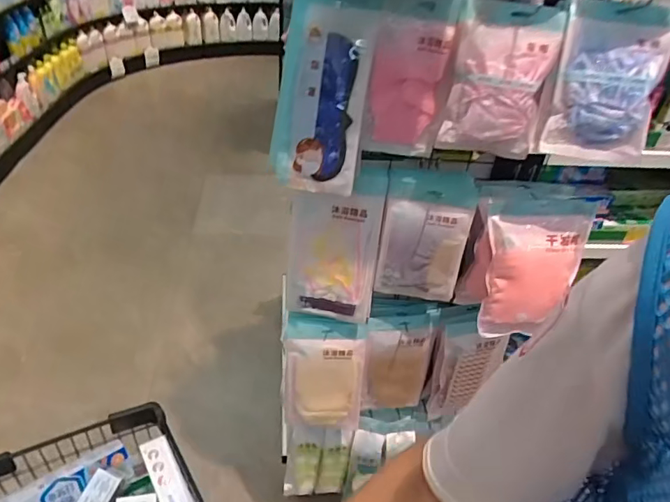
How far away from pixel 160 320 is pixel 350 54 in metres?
1.572

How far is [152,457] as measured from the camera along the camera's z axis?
778 mm

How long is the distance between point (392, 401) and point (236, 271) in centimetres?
119.9

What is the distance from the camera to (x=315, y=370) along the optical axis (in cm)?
95.2

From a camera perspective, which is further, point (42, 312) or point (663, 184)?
point (42, 312)

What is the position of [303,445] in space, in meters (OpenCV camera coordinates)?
(-0.072, 0.448, 1.129)

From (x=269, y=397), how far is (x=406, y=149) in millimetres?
1120

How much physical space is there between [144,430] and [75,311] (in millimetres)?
1190

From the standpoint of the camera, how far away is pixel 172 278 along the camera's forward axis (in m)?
2.012

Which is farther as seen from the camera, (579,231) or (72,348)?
(72,348)

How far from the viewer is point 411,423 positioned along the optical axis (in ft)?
3.625

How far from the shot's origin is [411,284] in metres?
0.864

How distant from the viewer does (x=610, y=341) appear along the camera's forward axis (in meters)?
0.246

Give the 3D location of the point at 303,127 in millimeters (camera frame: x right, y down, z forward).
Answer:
(-42, -164, 647)

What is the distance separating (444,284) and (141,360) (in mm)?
1344

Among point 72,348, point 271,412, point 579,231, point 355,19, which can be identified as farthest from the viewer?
point 72,348

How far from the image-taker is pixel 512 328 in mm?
816

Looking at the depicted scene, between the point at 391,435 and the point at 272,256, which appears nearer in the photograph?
the point at 391,435

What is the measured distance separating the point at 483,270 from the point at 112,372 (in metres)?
1.407

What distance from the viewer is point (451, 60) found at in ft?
2.150

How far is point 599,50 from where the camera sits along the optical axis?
592mm

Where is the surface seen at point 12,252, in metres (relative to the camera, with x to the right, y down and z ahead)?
(-1.243, 0.004, 1.864)

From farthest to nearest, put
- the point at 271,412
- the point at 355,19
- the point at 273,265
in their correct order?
1. the point at 273,265
2. the point at 271,412
3. the point at 355,19
